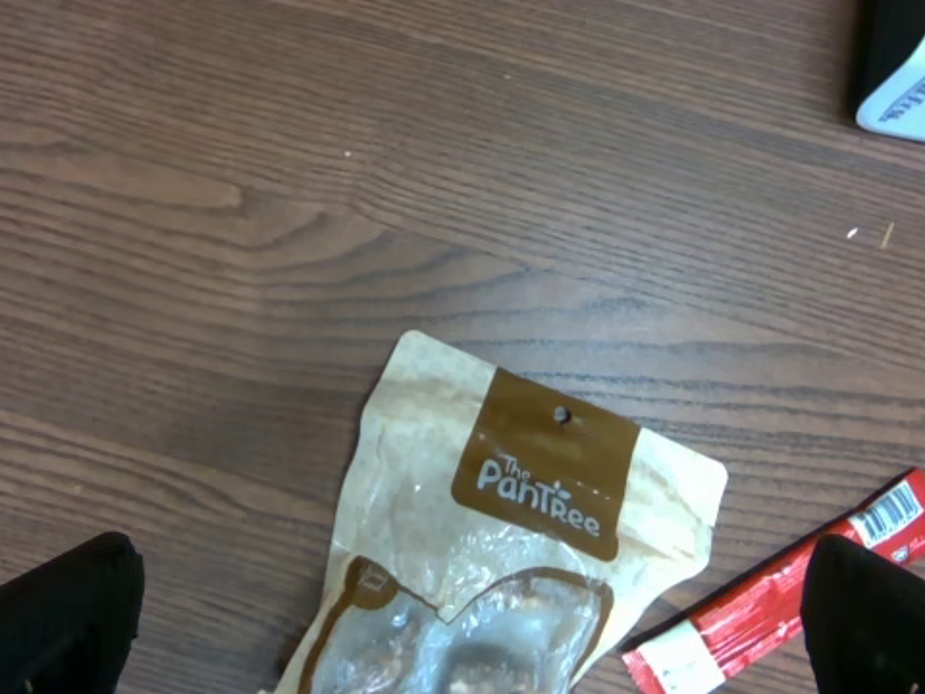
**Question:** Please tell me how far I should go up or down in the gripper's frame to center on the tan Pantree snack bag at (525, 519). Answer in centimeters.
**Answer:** 9.5 down

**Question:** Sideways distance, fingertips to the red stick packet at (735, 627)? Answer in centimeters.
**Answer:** 11.6 right

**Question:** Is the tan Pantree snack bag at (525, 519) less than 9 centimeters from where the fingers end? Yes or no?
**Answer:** No

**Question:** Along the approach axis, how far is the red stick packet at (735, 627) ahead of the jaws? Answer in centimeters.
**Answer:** 11.6

